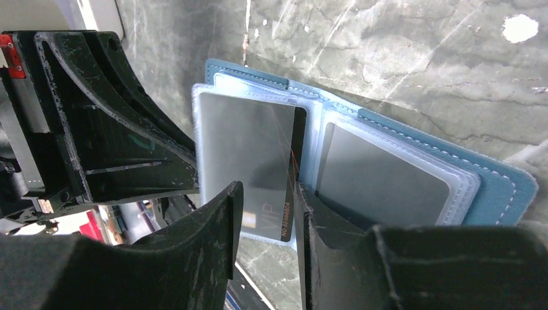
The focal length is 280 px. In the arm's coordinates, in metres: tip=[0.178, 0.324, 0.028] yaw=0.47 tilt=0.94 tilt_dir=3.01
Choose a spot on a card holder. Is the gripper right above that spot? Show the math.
Card holder: pixel (472, 190)
Where the gripper would land: (268, 188)
Offset right in the image ≈ 0.085 m
Offset up in the image ≈ 0.031 m
Image right, in the arm's axes = (cos(yaw), sin(yaw)) = (cos(0.47), sin(0.47)) = (0.892, 0.453)
Image up, in the arm's axes = (-sin(yaw), cos(yaw)) = (-0.453, 0.892)
Move = offset right * image right + offset up * image up = 0.085 * (0.892, 0.453) + 0.031 * (-0.453, 0.892) = (0.062, 0.066) m
Goal = tip + move = (0.178, 0.324) + (0.062, 0.066) = (0.240, 0.390) m
Distance to move = sqrt(0.062^2 + 0.066^2) = 0.091 m
Lined up (within 0.02 m)? 0.091 >= 0.02, so no
